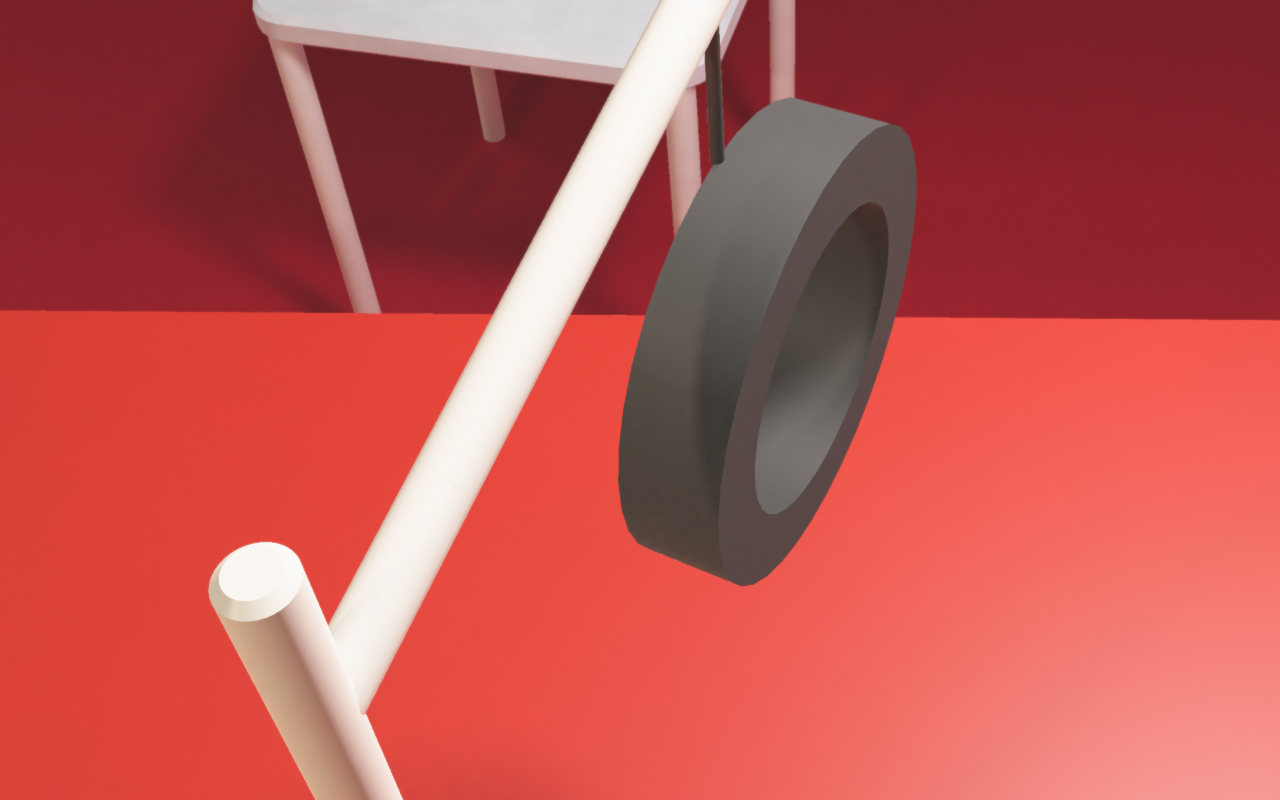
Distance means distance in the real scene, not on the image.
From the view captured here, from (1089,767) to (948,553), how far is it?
99 mm

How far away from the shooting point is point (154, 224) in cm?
188.0

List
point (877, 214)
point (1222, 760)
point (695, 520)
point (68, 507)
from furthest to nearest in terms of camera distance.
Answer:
1. point (68, 507)
2. point (1222, 760)
3. point (877, 214)
4. point (695, 520)

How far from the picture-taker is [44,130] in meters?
2.021

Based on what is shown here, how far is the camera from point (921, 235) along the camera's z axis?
176.7cm

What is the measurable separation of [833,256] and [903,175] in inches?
1.20

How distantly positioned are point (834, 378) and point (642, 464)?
8.9 cm

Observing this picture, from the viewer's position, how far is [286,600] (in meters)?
0.207

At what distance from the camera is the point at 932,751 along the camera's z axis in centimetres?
53.5

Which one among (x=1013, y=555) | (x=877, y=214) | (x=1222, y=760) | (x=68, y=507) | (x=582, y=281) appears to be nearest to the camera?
(x=582, y=281)

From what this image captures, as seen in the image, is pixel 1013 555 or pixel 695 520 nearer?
pixel 695 520

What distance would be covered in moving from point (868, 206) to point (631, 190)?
10.4cm

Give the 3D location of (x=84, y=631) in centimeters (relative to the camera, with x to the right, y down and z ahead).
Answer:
(-21.9, 9.1, 59.5)

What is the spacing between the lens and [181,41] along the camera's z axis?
213.1cm

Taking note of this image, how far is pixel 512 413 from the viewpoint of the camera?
252mm

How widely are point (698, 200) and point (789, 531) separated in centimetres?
9.9

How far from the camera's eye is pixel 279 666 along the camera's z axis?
0.704 feet

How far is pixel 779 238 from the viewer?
0.302m

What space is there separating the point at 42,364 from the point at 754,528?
0.463 m

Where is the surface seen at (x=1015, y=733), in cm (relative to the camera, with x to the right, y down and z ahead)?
(13.4, 11.9, 53.7)

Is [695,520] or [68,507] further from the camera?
[68,507]

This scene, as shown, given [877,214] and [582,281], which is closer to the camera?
[582,281]

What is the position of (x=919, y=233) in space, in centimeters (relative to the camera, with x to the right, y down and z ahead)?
(32.8, -19.5, 176.9)
